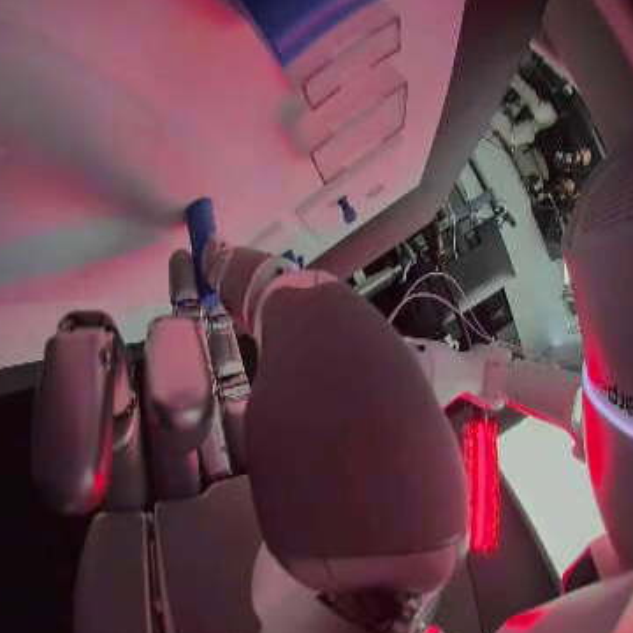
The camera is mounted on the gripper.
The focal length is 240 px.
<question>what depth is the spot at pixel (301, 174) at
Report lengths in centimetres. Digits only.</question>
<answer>16.6</answer>
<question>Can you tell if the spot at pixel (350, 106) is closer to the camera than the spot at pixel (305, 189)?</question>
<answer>Yes</answer>
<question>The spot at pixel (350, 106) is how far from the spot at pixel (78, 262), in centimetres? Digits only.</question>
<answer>16.9</answer>
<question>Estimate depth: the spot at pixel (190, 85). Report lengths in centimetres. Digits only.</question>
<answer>6.9</answer>
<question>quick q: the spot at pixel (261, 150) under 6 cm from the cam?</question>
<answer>No</answer>
